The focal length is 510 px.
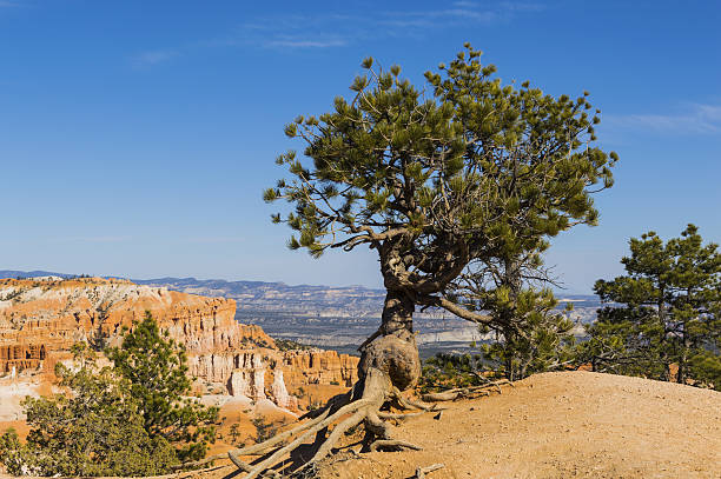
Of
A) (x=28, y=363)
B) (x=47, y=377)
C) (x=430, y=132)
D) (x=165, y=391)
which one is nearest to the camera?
(x=430, y=132)

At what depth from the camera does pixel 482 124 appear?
9.92 metres

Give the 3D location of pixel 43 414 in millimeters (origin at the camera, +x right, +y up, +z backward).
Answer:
(-8494, -4696, -13672)

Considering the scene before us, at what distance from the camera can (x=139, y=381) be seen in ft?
64.2

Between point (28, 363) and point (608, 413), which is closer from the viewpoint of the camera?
point (608, 413)

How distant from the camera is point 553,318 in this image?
10.5 m

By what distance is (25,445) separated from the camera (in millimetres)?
13242

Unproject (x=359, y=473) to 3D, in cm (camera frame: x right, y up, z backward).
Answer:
(-1, -304, -662)

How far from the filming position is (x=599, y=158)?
37.0ft

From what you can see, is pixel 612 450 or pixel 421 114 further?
pixel 421 114

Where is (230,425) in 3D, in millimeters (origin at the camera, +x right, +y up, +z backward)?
(-16367, -23402, -64250)

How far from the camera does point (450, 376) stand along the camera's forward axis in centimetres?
1216

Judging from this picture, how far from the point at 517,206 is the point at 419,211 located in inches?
74.9

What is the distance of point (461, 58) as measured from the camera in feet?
42.6

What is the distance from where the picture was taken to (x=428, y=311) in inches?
480

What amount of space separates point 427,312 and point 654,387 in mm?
4493

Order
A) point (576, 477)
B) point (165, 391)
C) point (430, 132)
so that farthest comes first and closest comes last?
point (165, 391) > point (430, 132) > point (576, 477)

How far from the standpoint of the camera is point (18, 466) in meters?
12.3

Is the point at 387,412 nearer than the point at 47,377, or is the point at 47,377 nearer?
the point at 387,412

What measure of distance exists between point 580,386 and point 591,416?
183 centimetres

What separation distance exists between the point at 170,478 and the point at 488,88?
10.5m

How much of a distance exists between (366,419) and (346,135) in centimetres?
526

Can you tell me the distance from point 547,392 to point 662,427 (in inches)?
102
